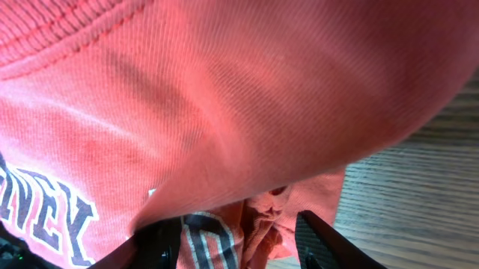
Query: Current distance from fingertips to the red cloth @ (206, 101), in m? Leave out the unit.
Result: 0.048
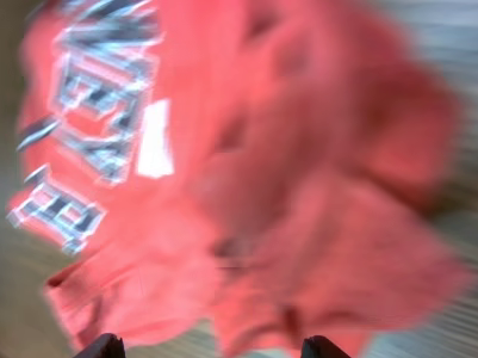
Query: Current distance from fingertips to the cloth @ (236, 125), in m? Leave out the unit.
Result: 0.106
